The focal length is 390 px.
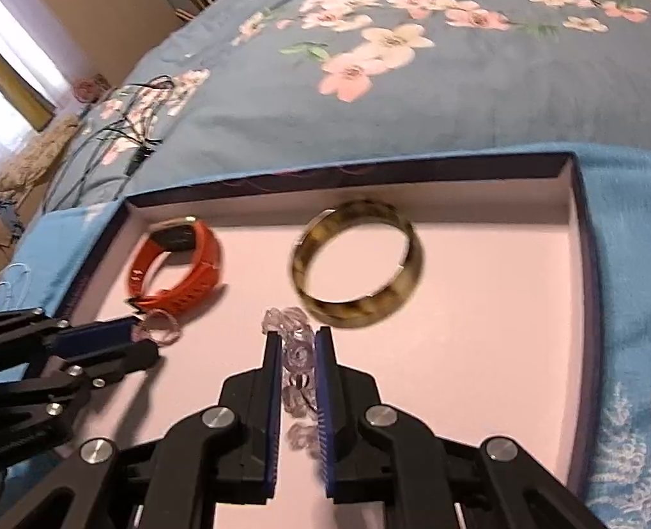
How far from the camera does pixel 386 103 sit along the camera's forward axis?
1.175 ft

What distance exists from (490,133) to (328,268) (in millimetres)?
215

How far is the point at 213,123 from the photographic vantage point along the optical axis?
1.539ft

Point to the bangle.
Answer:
[356,274]

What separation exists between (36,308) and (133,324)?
7.1 cm

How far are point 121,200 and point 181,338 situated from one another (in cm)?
14.0

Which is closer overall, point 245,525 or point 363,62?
point 245,525

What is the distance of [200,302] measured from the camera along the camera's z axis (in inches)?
8.39

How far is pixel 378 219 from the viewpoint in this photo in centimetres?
19.2

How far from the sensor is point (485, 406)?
4.90 inches

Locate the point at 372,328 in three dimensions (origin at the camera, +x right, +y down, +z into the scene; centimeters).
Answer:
(2.0, 2.7, 16.1)

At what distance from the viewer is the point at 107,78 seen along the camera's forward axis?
2.03 m

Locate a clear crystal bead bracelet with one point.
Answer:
(295, 361)

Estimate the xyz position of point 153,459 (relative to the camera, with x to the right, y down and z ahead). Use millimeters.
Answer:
(-32, 38, 63)

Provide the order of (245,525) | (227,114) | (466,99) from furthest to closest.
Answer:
(227,114)
(466,99)
(245,525)

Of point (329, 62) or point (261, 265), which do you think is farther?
point (329, 62)

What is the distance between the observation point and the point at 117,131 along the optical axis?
79.5 centimetres

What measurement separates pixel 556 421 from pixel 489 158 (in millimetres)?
106

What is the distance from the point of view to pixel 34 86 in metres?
1.84
